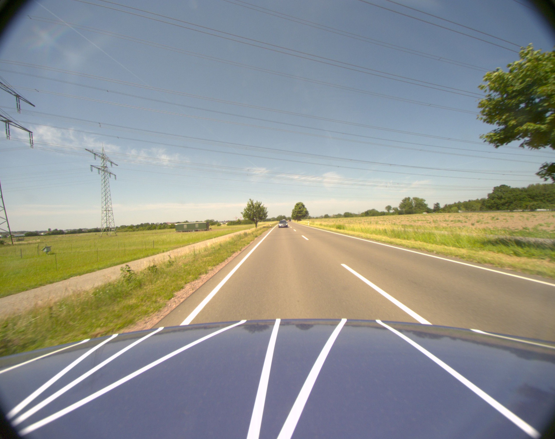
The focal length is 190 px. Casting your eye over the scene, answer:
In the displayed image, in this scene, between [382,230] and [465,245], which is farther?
[382,230]

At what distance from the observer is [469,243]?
359 inches

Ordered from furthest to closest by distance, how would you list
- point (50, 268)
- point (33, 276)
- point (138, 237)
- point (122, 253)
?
1. point (138, 237)
2. point (122, 253)
3. point (50, 268)
4. point (33, 276)

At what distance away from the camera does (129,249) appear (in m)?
23.7

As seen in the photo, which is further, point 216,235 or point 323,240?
point 216,235

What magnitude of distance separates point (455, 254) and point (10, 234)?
222 feet

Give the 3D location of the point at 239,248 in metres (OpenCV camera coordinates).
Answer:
(-2.42, 1.66, 12.14)

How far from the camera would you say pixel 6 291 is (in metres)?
8.65

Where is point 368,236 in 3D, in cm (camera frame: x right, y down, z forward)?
(713, 122, 1549)

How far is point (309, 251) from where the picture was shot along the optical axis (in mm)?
9834

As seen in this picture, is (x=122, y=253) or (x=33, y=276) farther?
(x=122, y=253)

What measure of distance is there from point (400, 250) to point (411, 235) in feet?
12.8

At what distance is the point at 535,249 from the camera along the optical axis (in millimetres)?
7277

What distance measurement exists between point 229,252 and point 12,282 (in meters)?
11.1

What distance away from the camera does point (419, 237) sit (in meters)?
11.9

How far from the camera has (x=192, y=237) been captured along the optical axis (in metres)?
35.0

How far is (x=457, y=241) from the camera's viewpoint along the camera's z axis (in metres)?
9.18

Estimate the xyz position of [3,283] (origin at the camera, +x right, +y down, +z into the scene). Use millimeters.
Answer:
(-14054, 3130, 9940)

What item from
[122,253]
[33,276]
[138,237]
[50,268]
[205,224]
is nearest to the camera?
[33,276]

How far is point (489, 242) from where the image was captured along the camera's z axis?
29.7 feet

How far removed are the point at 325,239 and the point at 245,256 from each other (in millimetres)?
7528

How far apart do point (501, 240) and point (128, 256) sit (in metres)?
25.3

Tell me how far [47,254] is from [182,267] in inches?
1084
